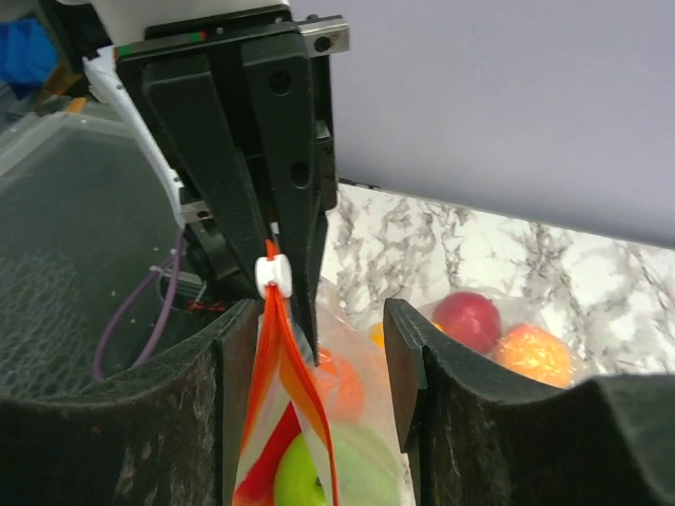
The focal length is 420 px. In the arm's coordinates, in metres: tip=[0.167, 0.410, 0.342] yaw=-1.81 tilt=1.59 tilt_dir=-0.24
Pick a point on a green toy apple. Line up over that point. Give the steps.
Green toy apple: at (296, 479)
Where the gripper would land: (318, 349)
Gap right in the picture ~ -0.010 m
Gap up in the picture ~ -0.028 m
Picture right, in the arm's axes = (cos(yaw), sin(yaw)) = (cos(-1.81), sin(-1.81)) = (-0.237, -0.972)
Picture up, in the arm's axes = (-sin(yaw), cos(yaw)) = (0.972, -0.237)
Move = gap right * picture right + gap up * picture up = -0.010 * (-0.237, -0.972) + (-0.028) * (0.972, -0.237) = (-0.025, 0.016) m
Goal = tip + move = (0.167, 0.410) + (-0.025, 0.016) = (0.142, 0.426) m
Length of the move = sqrt((-0.025)**2 + 0.016**2) = 0.030 m
Lined up already (within 0.02 m)? 0.030 >= 0.02, so no
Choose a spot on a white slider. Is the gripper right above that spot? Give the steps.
White slider: at (272, 273)
Where the gripper would land: (318, 349)
Gap right in the picture ~ -0.017 m
Gap up in the picture ~ 0.007 m
Picture right, in the arm's axes = (cos(yaw), sin(yaw)) = (cos(-1.81), sin(-1.81)) = (-0.237, -0.972)
Picture up, in the arm's axes = (-sin(yaw), cos(yaw)) = (0.972, -0.237)
Move = gap right * picture right + gap up * picture up = -0.017 * (-0.237, -0.972) + 0.007 * (0.972, -0.237) = (0.011, 0.015) m
Goal = tip + move = (0.167, 0.410) + (0.011, 0.015) = (0.178, 0.425) m
Length of the move = sqrt(0.011**2 + 0.015**2) = 0.019 m
Lined up (within 0.02 m)? 0.019 < 0.02, so yes
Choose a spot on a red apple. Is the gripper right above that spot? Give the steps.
Red apple: at (467, 316)
Where the gripper would land: (318, 349)
Gap right in the picture ~ 0.162 m
Gap up in the picture ~ 0.154 m
Picture right, in the arm's axes = (cos(yaw), sin(yaw)) = (cos(-1.81), sin(-1.81)) = (-0.237, -0.972)
Picture up, in the arm's axes = (-sin(yaw), cos(yaw)) = (0.972, -0.237)
Move = gap right * picture right + gap up * picture up = 0.162 * (-0.237, -0.972) + 0.154 * (0.972, -0.237) = (0.111, -0.194) m
Goal = tip + move = (0.167, 0.410) + (0.111, -0.194) = (0.278, 0.216) m
Length of the move = sqrt(0.111**2 + (-0.194)**2) = 0.224 m
Lined up (within 0.02 m)? 0.224 >= 0.02, so no
